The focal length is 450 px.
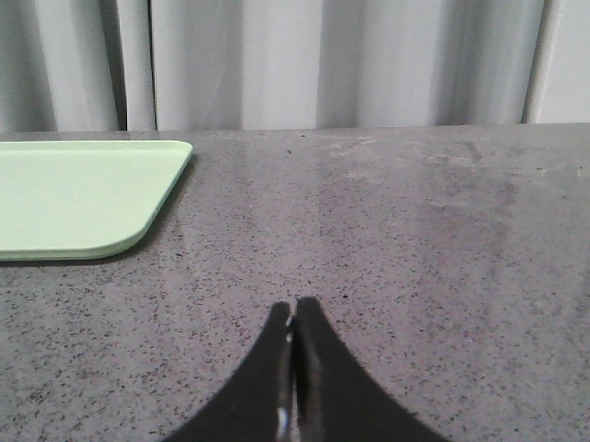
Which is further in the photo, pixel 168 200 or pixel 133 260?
pixel 168 200

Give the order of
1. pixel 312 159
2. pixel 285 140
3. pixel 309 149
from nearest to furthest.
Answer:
pixel 312 159 → pixel 309 149 → pixel 285 140

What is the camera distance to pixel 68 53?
606 mm

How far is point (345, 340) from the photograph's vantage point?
24.3cm

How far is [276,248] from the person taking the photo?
13.15 inches

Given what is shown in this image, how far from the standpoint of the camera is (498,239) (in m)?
0.345

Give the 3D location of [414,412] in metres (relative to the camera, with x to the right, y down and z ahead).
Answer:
(0.054, 0.089, 0.201)

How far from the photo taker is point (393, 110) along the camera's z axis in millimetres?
663

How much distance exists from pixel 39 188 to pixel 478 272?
0.395 metres

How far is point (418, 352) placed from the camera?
0.234 metres

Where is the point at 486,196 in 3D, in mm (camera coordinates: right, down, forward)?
(179, -13, 421)

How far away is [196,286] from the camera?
29.0 cm

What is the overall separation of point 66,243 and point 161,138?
11.80 inches

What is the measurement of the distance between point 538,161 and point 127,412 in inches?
19.16

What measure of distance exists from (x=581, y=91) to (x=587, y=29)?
0.084 metres

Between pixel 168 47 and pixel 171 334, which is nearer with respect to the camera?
pixel 171 334

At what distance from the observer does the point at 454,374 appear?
221mm

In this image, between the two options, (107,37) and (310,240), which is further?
(107,37)

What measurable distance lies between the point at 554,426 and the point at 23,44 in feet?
2.372

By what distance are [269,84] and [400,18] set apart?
0.194 m

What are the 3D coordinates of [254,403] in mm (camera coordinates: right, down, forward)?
(-6, 30, 70)

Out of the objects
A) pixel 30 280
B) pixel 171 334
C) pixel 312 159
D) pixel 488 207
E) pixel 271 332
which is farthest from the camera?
pixel 312 159

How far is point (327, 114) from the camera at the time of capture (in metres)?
0.664
